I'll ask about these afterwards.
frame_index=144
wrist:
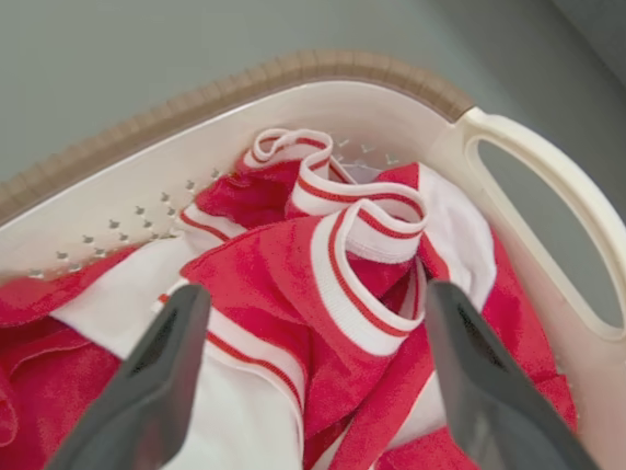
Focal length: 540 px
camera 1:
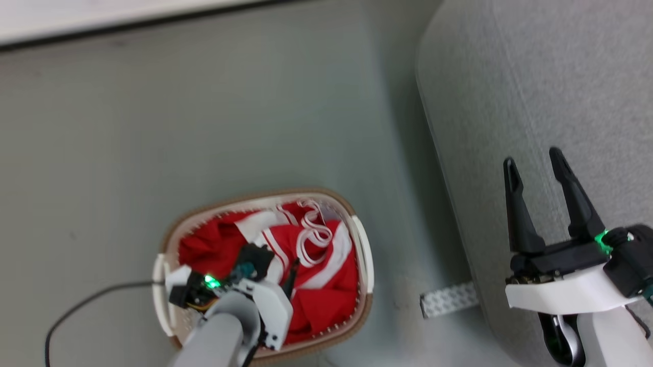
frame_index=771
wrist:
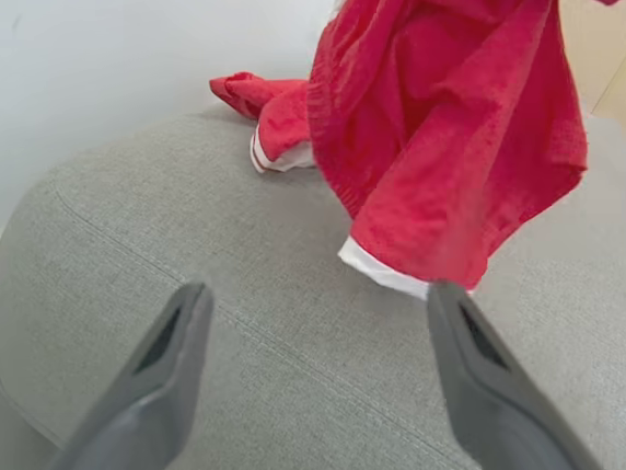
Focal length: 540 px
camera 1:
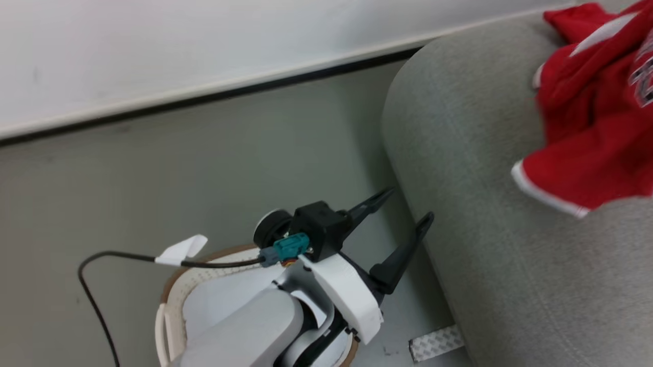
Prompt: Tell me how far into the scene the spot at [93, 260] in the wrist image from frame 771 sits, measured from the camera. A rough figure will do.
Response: approximately 384 millimeters

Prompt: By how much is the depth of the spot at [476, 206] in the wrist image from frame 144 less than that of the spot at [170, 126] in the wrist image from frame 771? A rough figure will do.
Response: 259 millimeters

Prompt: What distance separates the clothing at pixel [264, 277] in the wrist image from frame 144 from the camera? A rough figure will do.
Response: approximately 210 millimeters

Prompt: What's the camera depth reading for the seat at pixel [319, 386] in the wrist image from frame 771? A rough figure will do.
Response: approximately 340 millimeters

